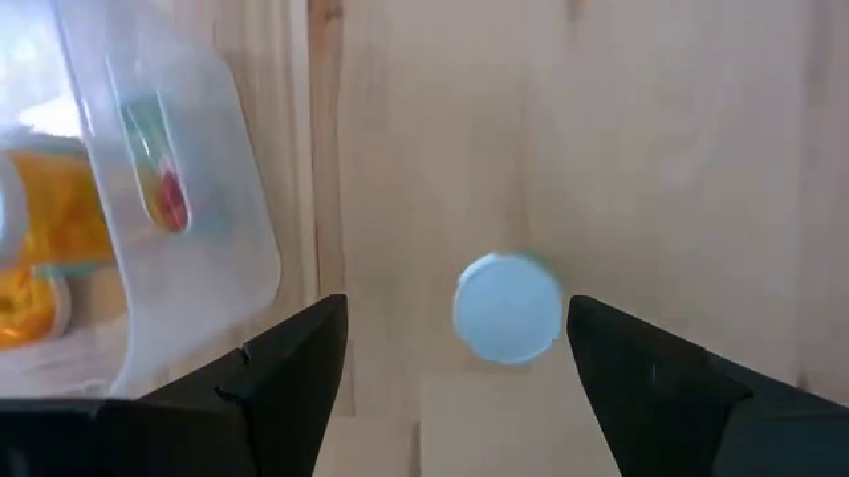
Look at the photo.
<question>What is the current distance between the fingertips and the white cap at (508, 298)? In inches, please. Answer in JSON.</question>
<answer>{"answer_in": 0.5}</answer>
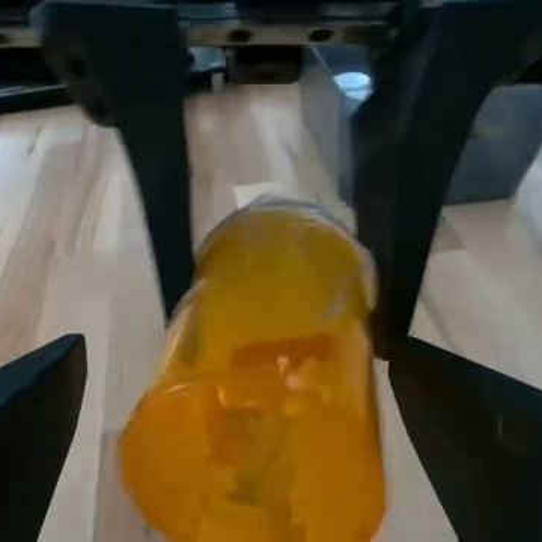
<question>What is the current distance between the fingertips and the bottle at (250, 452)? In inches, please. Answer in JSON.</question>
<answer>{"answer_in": 1.4}</answer>
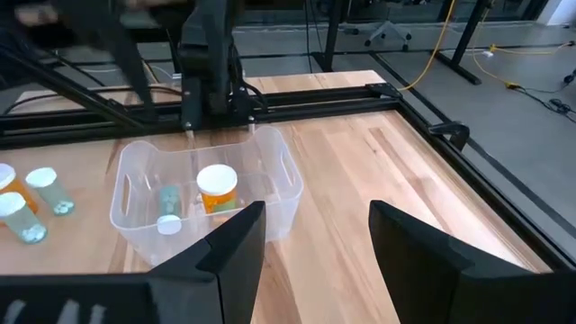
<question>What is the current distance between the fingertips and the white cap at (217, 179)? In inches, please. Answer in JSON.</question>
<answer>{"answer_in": 9.6}</answer>
